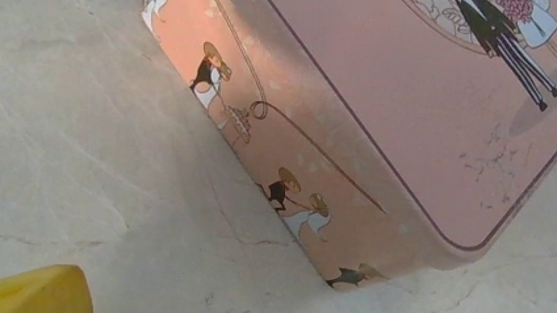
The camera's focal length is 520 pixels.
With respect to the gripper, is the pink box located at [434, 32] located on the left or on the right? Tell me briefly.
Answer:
The answer is right.
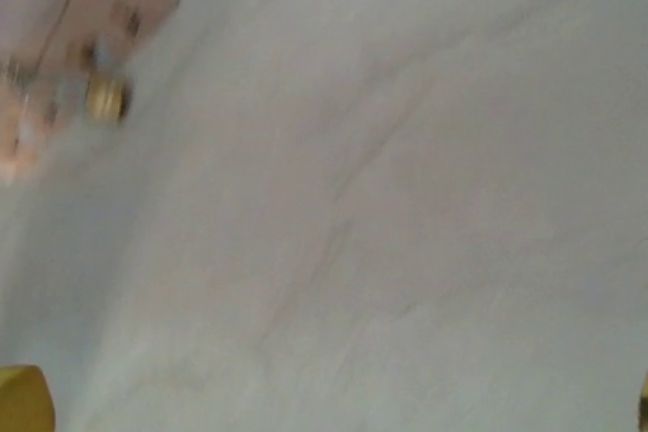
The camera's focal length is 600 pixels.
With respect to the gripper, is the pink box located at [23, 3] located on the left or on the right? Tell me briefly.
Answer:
The answer is left.
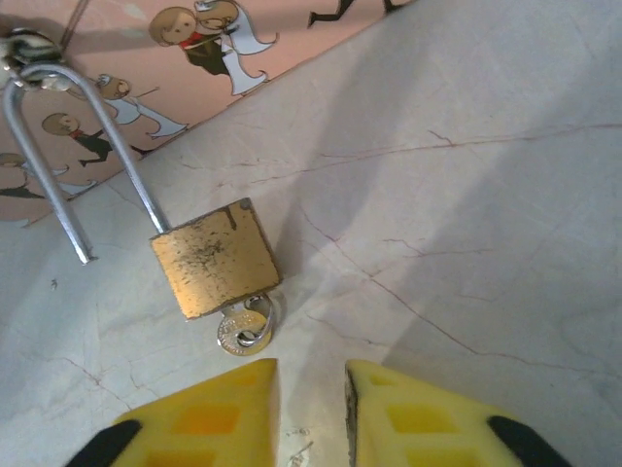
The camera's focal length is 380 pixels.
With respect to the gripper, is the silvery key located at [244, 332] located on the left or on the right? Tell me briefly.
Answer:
The answer is left.
